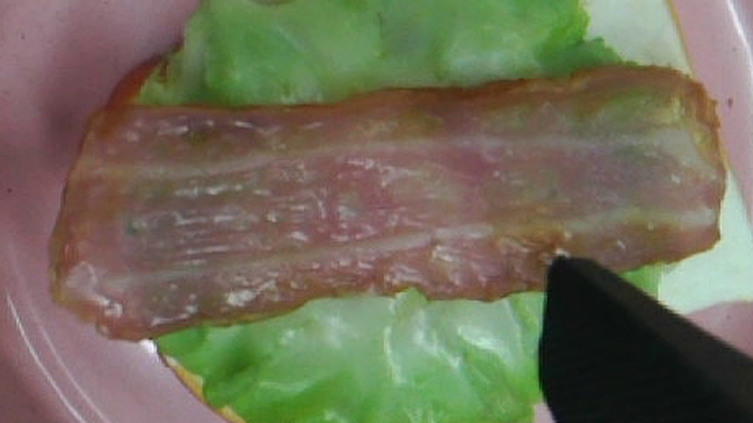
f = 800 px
Operator: For alignment with the lettuce located at (386, 379), how much vertical motion in the tool frame does the gripper need, in cm?
Robot: down: 4.4
Operator: tcp to the bacon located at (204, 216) along the approach axis, how far
(in cm)
Robot: 3.2
Operator: Quick one: depth of the lettuce located at (386, 379), in cm?
Robot: 17.4
